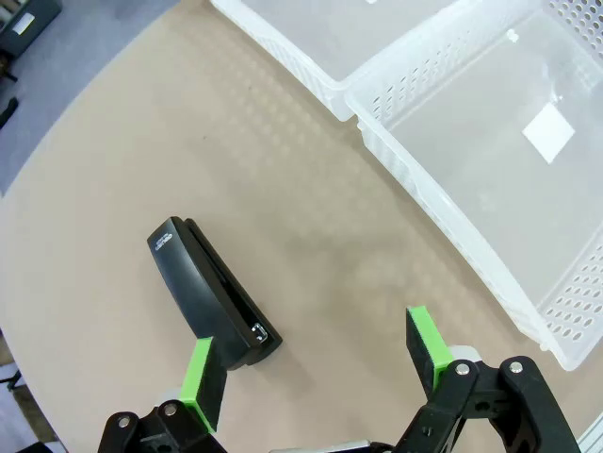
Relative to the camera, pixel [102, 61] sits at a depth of 131.2 cm.
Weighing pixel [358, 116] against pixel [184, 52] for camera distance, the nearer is pixel [358, 116].
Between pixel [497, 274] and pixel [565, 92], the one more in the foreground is pixel [497, 274].
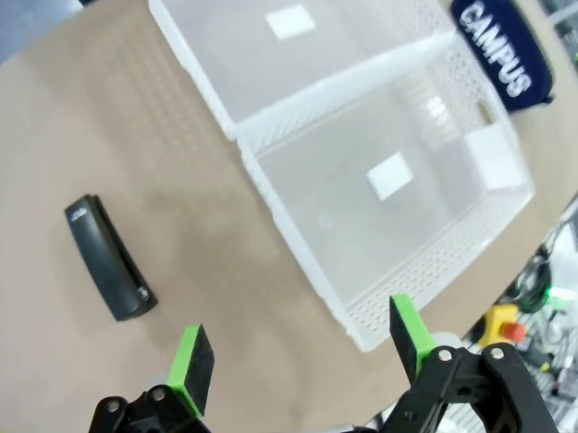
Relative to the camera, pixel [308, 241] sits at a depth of 33.6 cm.
